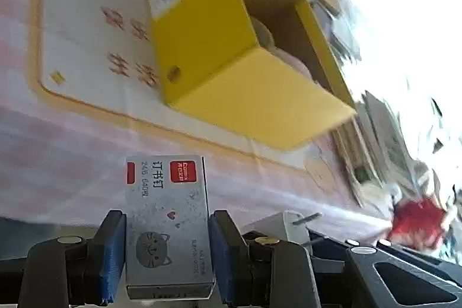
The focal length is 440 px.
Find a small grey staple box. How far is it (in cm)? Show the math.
Location: (168, 227)
Edges: (168, 156), (170, 300)
Apparent span = √((170 - 168)² + (300 - 156)²) = 144 px
Real span ≈ 4.4 cm
Depth = focal length · real span / apparent span = 440 · 4.4 / 144 = 13.4 cm
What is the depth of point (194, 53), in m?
0.443
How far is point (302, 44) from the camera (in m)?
0.630
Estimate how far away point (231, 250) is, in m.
0.105
